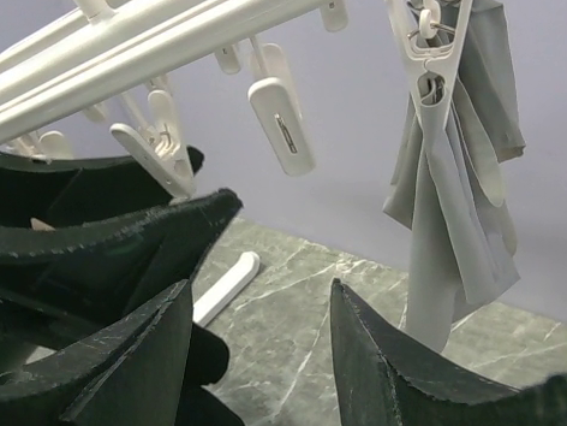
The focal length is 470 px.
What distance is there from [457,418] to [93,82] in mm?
194

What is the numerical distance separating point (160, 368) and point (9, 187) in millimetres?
159

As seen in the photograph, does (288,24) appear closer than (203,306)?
Yes

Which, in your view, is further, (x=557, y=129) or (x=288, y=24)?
(x=288, y=24)

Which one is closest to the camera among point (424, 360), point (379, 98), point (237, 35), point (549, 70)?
point (424, 360)

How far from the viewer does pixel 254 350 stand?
63.4cm

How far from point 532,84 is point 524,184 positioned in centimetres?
10.5

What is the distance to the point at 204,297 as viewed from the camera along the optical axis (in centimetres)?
70.6

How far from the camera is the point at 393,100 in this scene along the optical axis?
511 millimetres

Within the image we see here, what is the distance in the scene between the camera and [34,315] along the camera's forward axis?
7.31 inches

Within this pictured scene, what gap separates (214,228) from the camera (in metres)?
0.22

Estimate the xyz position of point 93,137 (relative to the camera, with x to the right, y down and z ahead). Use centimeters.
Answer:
(-33.7, -13.2, 83.4)

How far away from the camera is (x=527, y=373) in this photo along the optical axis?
0.51 m

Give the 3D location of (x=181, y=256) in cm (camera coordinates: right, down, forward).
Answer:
(-4.6, 2.0, 21.1)

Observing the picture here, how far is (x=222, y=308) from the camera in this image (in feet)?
2.31

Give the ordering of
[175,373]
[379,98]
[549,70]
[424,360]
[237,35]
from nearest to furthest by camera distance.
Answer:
[424,360]
[175,373]
[237,35]
[549,70]
[379,98]

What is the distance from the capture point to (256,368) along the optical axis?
61.2cm

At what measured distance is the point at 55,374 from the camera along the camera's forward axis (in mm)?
75

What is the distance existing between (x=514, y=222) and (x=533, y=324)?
139 millimetres

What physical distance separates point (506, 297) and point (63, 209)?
52.7cm

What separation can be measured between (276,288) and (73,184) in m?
0.50

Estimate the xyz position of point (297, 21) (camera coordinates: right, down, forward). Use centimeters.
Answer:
(1.5, -20.7, 52.1)
